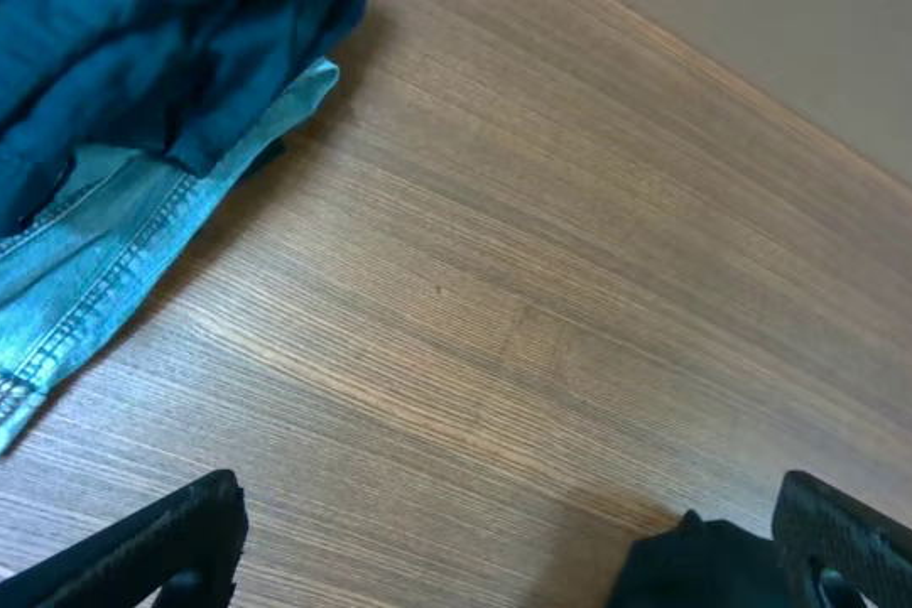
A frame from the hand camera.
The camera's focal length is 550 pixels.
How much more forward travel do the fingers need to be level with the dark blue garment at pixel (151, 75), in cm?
Close to 17.2 cm.
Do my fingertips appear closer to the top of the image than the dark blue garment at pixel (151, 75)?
No.
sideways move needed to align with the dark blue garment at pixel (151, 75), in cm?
Roughly 15.0 cm to the left for the dark blue garment at pixel (151, 75).
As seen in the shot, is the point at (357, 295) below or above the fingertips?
In the shot, the point at (357, 295) is above the fingertips.
